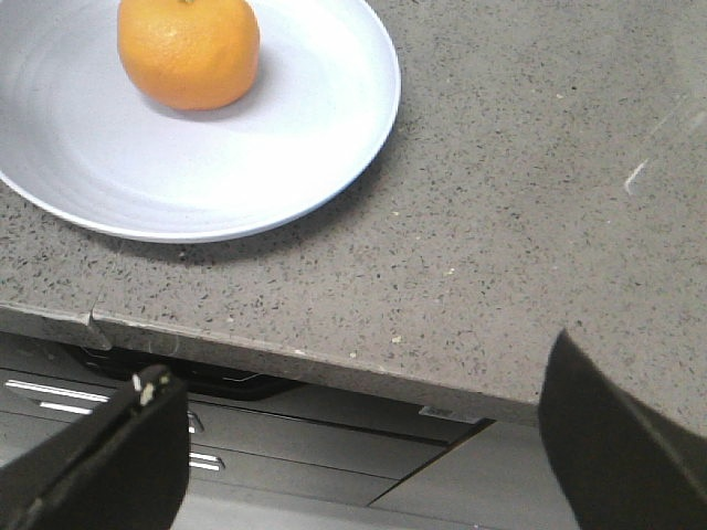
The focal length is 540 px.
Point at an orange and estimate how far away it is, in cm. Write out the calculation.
Pixel: (188, 52)
Opposite edges: (119, 54), (257, 54)
Span in pixels = 257 - 119 = 138 px
Physical span ~ 6.9 cm
Distance from the camera = focal length * physical span / span in pixels = 540 * 6.9 / 138 = 27.0 cm
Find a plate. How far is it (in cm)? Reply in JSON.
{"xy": [126, 166], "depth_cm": 28.9}
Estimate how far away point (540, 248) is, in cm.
29.5
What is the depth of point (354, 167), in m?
0.28
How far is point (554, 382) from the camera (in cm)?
10.8
